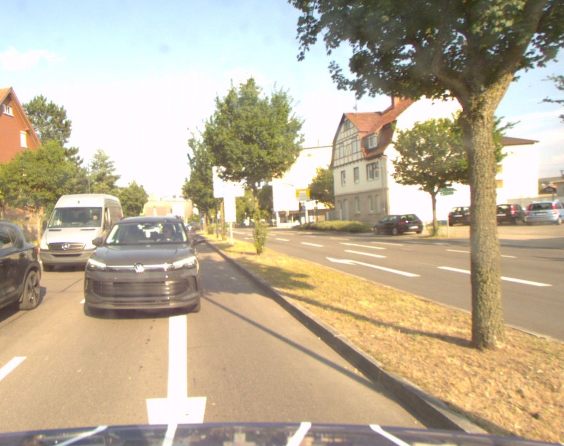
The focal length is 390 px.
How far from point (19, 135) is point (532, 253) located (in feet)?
127

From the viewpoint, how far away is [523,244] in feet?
68.6

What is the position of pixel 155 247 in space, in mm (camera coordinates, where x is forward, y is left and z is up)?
(7712, 2616, -497)

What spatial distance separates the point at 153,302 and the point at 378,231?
92.8 feet

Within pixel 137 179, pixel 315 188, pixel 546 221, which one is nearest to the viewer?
pixel 546 221

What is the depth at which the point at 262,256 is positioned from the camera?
1488 cm

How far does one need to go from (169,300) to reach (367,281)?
6.17 meters

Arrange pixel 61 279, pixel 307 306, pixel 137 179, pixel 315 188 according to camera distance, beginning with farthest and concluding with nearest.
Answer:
pixel 315 188, pixel 137 179, pixel 61 279, pixel 307 306

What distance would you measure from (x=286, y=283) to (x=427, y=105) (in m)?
5.62

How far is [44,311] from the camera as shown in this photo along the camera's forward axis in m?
6.56

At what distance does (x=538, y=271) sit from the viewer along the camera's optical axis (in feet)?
41.2

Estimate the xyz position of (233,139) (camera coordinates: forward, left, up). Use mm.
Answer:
(12836, 1700, 2711)

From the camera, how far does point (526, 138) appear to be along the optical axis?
8447cm

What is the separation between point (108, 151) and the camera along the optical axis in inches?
1943

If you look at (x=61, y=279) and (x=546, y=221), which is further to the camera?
(x=546, y=221)

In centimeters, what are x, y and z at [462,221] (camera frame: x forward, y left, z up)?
(3457, -1268, 13)

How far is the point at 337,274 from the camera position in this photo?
11.6m

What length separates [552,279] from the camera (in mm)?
11234

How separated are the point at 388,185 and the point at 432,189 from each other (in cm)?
1096

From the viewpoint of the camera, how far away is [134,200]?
47068 mm

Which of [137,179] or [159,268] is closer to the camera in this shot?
[159,268]

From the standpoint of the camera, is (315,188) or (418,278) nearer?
(418,278)

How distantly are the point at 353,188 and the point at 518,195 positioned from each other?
5164cm
